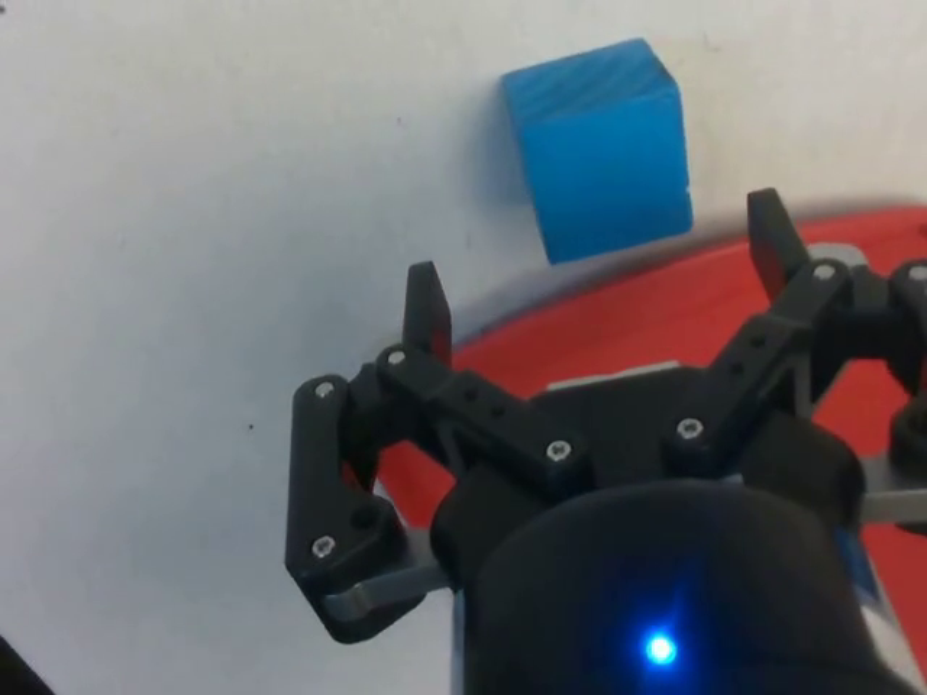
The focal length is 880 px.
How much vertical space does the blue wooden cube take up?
51 mm
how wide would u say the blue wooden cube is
48 mm
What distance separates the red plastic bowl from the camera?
357 mm
